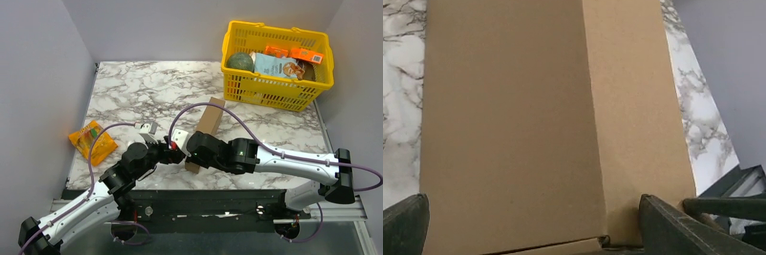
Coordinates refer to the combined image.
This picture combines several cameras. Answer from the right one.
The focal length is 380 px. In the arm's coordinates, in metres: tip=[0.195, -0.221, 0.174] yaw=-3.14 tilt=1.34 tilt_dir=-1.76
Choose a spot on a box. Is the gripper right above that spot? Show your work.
Box: pixel (517, 96)
Where the gripper would land: (395, 252)
Error right in the picture ≈ 0.010 m
Error up in the picture ≈ 0.067 m
Picture right, in the arm's axes = (cos(yaw), sin(yaw)) = (cos(-3.14), sin(-3.14)) = (-1.000, -0.002)
Picture up, in the arm's axes = (-sin(yaw), cos(yaw)) = (0.002, -1.000)
Move = error right × picture right + error up × picture up = 0.010 × (-1.000, -0.002) + 0.067 × (0.002, -1.000) = (-0.010, -0.067) m
Goal = tip + move = (0.195, -0.221) + (-0.010, -0.067) = (0.185, -0.288) m
Distance to move = √((-0.010)² + (-0.067)²) = 0.068 m
Lined up (within 0.02 m)? 0.068 ≥ 0.02, so no
